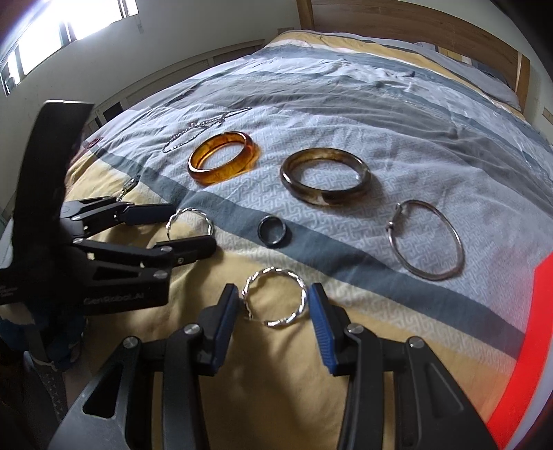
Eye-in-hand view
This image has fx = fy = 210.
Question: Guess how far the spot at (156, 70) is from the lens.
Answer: 92.6 centimetres

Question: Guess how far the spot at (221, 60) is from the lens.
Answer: 126.3 centimetres

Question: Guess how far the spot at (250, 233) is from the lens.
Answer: 14.7 centimetres

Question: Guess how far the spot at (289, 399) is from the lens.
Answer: 8.1 centimetres

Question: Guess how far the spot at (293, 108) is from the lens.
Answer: 27.0 centimetres

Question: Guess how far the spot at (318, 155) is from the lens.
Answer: 18.8 centimetres

